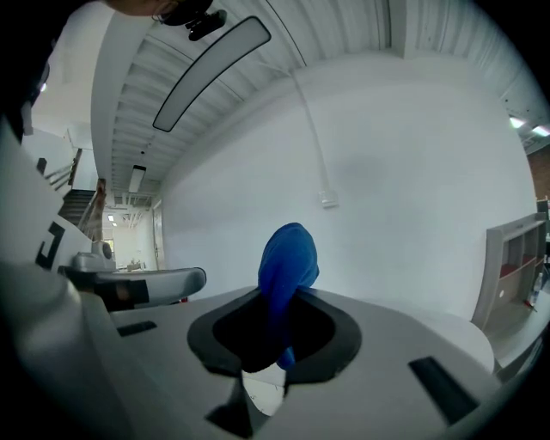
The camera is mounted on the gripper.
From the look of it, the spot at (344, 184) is 64.1 cm from the camera.
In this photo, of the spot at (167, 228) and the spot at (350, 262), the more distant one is the spot at (167, 228).
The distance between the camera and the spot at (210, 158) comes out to 123.4 cm.
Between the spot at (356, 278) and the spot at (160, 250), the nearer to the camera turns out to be the spot at (356, 278).
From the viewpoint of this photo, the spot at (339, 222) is 65.9 cm away.
